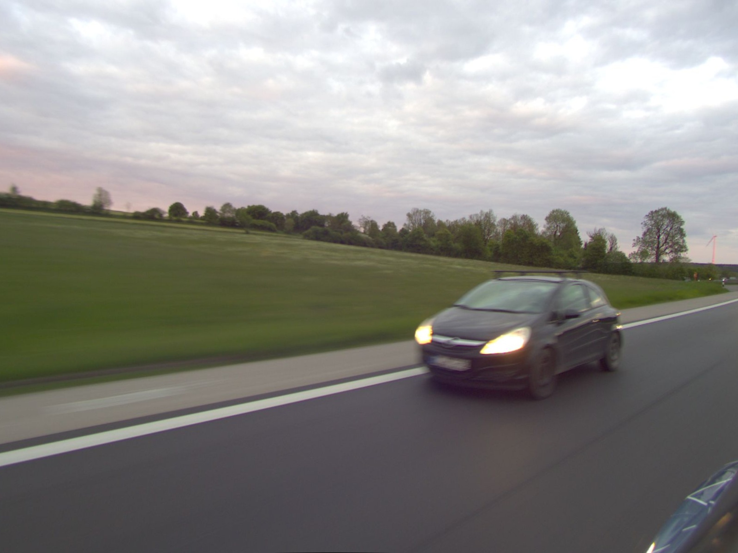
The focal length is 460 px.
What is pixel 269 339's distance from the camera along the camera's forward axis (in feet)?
27.6

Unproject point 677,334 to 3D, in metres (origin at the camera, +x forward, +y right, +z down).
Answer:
(12.13, 7.70, 1.39)

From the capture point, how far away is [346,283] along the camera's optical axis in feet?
90.3

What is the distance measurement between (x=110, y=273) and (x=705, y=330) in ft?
74.5

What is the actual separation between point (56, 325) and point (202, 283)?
374 inches

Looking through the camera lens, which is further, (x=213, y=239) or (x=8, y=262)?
(x=213, y=239)

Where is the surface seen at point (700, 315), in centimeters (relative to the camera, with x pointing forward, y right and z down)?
(1741, 1184, 136)

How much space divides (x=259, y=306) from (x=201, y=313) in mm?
2387

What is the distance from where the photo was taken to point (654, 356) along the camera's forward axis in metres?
8.72

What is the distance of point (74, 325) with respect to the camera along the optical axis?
1092cm

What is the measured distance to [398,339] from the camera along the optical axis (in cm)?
1041

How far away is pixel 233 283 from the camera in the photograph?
21298 millimetres

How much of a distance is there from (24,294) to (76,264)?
9.01m

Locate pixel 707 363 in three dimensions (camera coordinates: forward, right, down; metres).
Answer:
(8.19, 5.67, 1.40)

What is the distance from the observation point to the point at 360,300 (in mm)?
20297

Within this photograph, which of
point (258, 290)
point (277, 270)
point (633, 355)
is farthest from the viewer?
point (277, 270)

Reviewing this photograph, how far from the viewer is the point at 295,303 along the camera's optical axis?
17.4 metres

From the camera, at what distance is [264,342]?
27.3 ft

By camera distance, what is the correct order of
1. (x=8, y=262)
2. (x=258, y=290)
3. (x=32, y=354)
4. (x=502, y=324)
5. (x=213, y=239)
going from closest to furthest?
(x=502, y=324), (x=32, y=354), (x=258, y=290), (x=8, y=262), (x=213, y=239)

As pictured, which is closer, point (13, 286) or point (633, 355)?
point (633, 355)

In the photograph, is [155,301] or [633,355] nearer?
[633,355]

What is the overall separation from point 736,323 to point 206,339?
15443mm

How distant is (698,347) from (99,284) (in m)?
17.8
